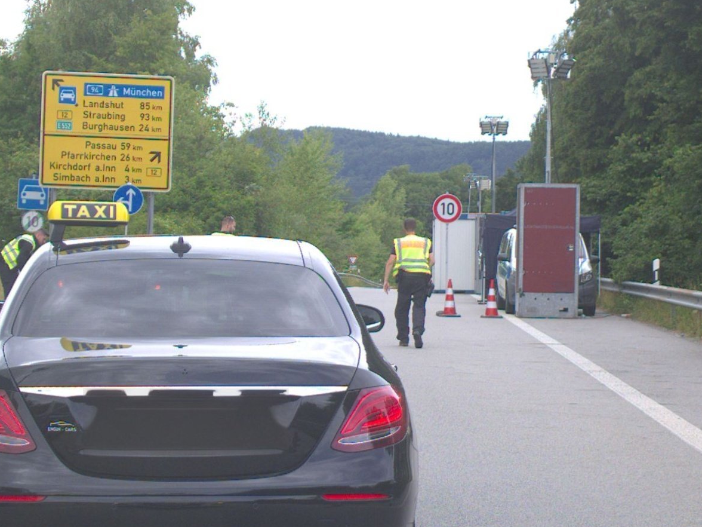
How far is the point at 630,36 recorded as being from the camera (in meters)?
59.7

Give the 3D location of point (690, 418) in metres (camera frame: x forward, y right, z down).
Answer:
(17.18, 2.84, 1.29)

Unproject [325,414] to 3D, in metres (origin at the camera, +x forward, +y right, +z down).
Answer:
(7.07, -0.09, 0.52)

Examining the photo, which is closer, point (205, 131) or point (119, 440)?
point (119, 440)

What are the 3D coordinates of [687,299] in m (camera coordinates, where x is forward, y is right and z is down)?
(37.26, 6.11, 0.64)

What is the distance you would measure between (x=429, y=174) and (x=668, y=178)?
656 inches

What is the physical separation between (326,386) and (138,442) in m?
0.68

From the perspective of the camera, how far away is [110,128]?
51.6m

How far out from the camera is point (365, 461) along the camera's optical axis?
7.10 meters

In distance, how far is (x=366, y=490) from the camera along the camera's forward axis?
7038 millimetres

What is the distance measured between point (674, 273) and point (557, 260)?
7.72ft

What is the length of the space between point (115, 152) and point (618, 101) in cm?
1682

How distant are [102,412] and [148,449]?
217 millimetres

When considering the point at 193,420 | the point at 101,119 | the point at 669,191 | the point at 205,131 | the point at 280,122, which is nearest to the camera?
the point at 193,420

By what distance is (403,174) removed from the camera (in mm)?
41810

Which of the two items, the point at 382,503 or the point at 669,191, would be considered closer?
the point at 382,503

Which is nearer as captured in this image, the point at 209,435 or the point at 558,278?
the point at 209,435

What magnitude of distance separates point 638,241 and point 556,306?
709cm

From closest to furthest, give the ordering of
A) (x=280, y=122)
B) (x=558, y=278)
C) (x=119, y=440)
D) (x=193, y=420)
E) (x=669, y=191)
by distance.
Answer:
(x=119, y=440)
(x=193, y=420)
(x=558, y=278)
(x=669, y=191)
(x=280, y=122)

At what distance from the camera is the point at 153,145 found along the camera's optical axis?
2035 inches

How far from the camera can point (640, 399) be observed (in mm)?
19298

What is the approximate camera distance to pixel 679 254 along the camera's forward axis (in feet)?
149

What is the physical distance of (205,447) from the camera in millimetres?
7109
